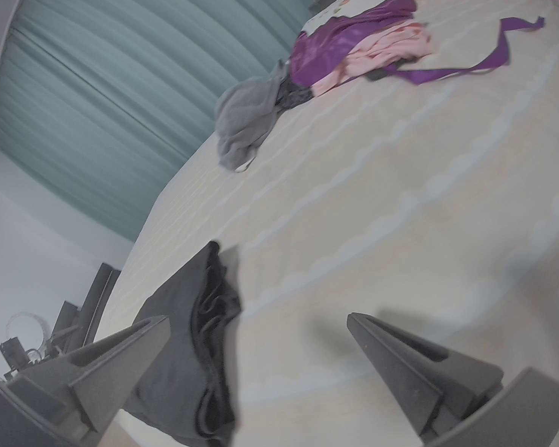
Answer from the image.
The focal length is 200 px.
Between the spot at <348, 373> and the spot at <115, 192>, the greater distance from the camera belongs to the spot at <115, 192>.
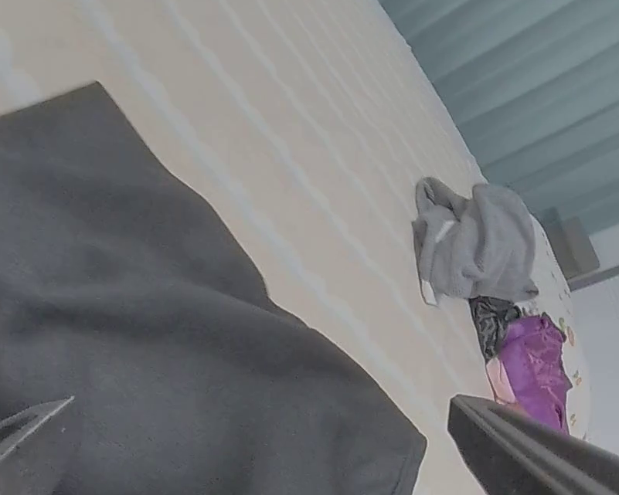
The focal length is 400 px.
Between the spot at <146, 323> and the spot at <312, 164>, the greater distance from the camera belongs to the spot at <312, 164>.
